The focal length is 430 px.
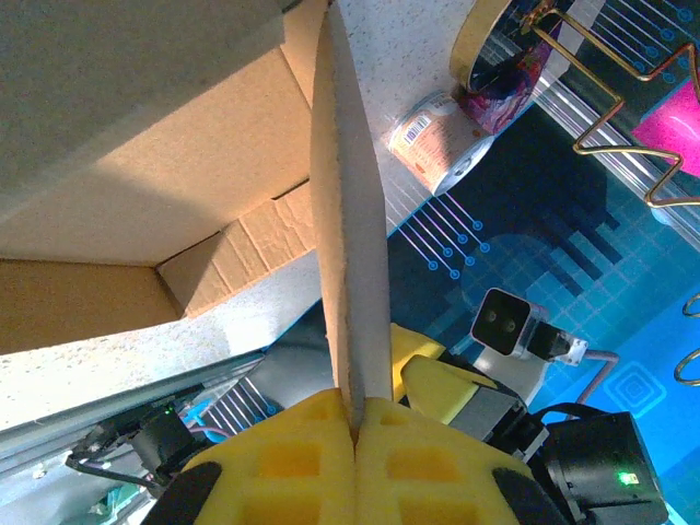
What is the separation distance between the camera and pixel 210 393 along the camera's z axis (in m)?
0.76

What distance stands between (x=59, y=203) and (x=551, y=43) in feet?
1.17

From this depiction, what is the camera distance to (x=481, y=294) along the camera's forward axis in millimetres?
780

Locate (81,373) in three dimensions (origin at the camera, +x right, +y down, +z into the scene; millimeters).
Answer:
(-208, 86, 326)

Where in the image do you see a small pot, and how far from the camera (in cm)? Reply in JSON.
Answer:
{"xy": [438, 137], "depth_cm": 36.6}

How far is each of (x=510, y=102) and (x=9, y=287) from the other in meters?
0.43

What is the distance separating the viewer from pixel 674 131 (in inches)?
14.96

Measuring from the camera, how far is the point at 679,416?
697mm

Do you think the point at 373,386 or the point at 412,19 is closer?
the point at 373,386

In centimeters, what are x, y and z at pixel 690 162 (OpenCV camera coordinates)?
(31.6, -9.2, 39.0)

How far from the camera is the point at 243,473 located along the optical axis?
61mm

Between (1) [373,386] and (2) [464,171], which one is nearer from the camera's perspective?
(1) [373,386]

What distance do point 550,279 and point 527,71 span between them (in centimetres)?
44.4

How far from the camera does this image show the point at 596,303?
0.74m

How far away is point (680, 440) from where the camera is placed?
0.69 meters

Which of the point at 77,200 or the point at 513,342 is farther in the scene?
the point at 513,342

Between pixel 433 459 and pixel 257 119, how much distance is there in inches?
6.54

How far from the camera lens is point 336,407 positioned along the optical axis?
0.08m
